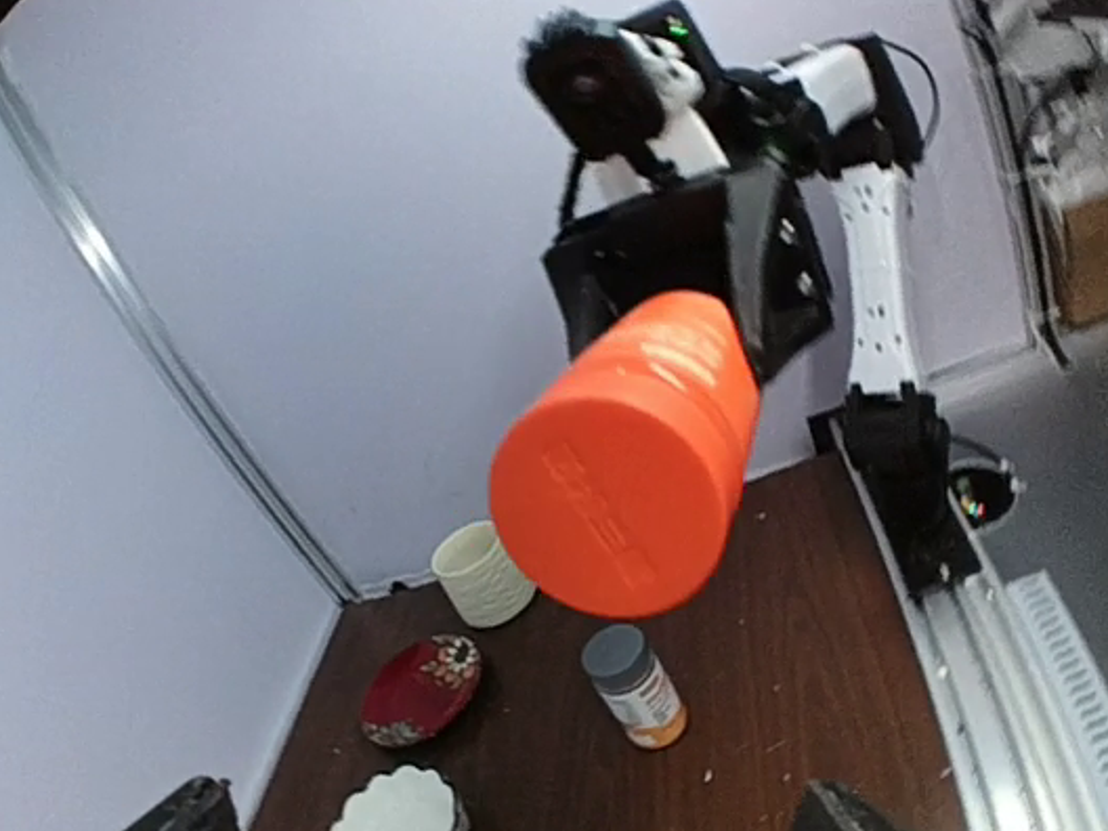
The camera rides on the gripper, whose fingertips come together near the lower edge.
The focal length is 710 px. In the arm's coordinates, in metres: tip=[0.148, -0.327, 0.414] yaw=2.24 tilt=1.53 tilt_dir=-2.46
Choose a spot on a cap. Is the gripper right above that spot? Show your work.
Cap: at (626, 473)
Spot straight below the gripper: below the image
Gap right in the image ≈ 0.030 m
Gap up in the image ≈ 0.062 m
Image right, in the arm's axes = (cos(yaw), sin(yaw)) = (cos(2.24), sin(2.24)) = (-0.620, 0.784)
Image up, in the arm's axes = (-sin(yaw), cos(yaw)) = (-0.784, -0.620)
Move = gap right × image right + gap up × image up = 0.030 × (-0.620, 0.784) + 0.062 × (-0.784, -0.620) = (-0.067, -0.015) m
Target = tip + move = (0.148, -0.327) + (-0.067, -0.015) = (0.081, -0.342) m
Distance to move = √((-0.067)² + (-0.015)²) = 0.069 m
Lined up (within 0.02 m)? 0.069 ≥ 0.02, so no
